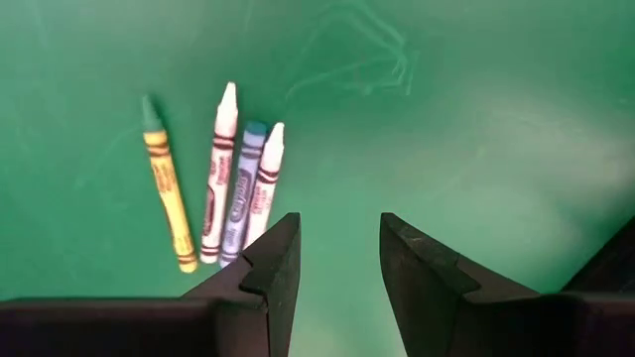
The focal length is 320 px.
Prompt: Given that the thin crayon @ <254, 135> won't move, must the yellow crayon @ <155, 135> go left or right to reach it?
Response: right

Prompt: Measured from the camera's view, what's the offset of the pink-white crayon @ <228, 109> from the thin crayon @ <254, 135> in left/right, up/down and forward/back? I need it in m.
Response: 0.009 meters to the left; 0.009 meters up; 0.006 meters back

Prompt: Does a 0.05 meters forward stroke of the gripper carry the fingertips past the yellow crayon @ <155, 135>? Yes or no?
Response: yes

